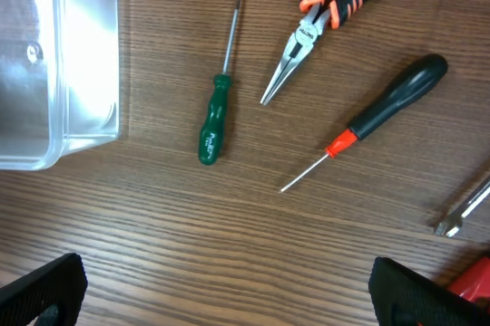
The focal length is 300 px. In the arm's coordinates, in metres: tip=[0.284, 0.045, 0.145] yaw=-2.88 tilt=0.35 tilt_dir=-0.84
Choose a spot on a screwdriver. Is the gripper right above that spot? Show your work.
Screwdriver: pixel (420, 77)
Going straight down, the gripper lands at: (257, 181)
Error right in the picture: about 0.112 m
Error up in the picture: about 0.081 m
Picture right, in the arm's axes = (cos(yaw), sin(yaw)) = (cos(-2.88), sin(-2.88)) = (-0.966, -0.259)
Picture up, in the arm's axes = (-sin(yaw), cos(yaw)) = (0.259, -0.966)
Move = error right * picture right + error up * picture up = 0.112 * (-0.966, -0.259) + 0.081 * (0.259, -0.966) = (-0.087, -0.107) m
Goal = tip + move = (0.284, 0.045) + (-0.087, -0.107) = (0.197, -0.062) m
Distance to move = sqrt((-0.087)^2 + (-0.107)^2) = 0.138 m
Lined up (within 0.02 m)? 0.138 >= 0.02, so no
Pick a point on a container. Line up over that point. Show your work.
Container: pixel (28, 50)
Going straight down, the gripper lands at: (257, 181)
Error right in the picture: about -0.219 m
Error up in the picture: about 0.115 m
Picture right, in the arm's axes = (cos(yaw), sin(yaw)) = (cos(-2.88), sin(-2.88)) = (-0.966, -0.259)
Picture up, in the arm's axes = (-sin(yaw), cos(yaw)) = (0.259, -0.966)
Move = error right * picture right + error up * picture up = -0.219 * (-0.966, -0.259) + 0.115 * (0.259, -0.966) = (0.241, -0.054) m
Goal = tip + move = (0.284, 0.045) + (0.241, -0.054) = (0.525, -0.009) m
Distance to move = sqrt(0.241^2 + (-0.054)^2) = 0.247 m
Already lined up (within 0.02 m)? 0.247 >= 0.02, so no
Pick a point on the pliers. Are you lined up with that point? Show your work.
Pliers: pixel (333, 13)
Going straight down, the gripper lands at: (257, 181)
Error right in the picture: about 0.053 m
Error up in the picture: about 0.128 m
Picture right, in the arm's axes = (cos(yaw), sin(yaw)) = (cos(-2.88), sin(-2.88)) = (-0.966, -0.259)
Picture up, in the arm's axes = (-sin(yaw), cos(yaw)) = (0.259, -0.966)
Move = error right * picture right + error up * picture up = 0.053 * (-0.966, -0.259) + 0.128 * (0.259, -0.966) = (-0.018, -0.137) m
Goal = tip + move = (0.284, 0.045) + (-0.018, -0.137) = (0.266, -0.092) m
Distance to move = sqrt((-0.018)^2 + (-0.137)^2) = 0.138 m
Lined up (within 0.02 m)? 0.138 >= 0.02, so no
